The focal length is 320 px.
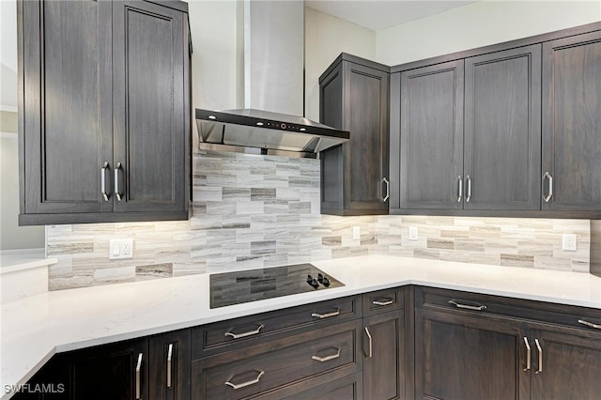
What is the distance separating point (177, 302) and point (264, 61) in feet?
5.04

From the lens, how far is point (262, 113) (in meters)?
2.00

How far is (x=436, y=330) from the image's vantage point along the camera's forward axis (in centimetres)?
200

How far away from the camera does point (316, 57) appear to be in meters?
2.64

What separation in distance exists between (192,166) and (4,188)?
93 cm

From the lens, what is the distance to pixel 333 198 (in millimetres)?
2453

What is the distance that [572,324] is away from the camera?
64.2 inches

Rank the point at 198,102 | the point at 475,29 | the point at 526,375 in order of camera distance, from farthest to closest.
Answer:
the point at 475,29
the point at 198,102
the point at 526,375

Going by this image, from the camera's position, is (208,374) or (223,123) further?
(223,123)

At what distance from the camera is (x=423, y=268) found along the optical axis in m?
2.40

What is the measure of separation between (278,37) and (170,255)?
62.2 inches

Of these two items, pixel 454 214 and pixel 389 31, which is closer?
pixel 454 214

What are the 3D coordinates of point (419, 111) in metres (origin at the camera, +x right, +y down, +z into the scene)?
(0.90, -0.67, 2.45)

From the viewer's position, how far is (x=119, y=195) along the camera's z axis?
1.53 meters

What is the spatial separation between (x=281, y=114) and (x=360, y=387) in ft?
5.61

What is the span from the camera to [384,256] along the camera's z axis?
2.85 m

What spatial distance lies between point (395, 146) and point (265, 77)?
113 centimetres

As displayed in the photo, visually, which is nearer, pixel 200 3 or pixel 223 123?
pixel 223 123

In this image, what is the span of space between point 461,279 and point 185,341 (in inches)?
65.1

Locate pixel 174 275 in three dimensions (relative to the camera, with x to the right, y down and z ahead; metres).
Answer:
(-0.80, 0.48, 2.04)

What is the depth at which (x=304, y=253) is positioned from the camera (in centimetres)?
255

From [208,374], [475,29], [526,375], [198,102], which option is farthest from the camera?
[475,29]

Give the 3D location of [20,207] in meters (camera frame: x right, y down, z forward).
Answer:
(-1.18, 0.03, 1.37)
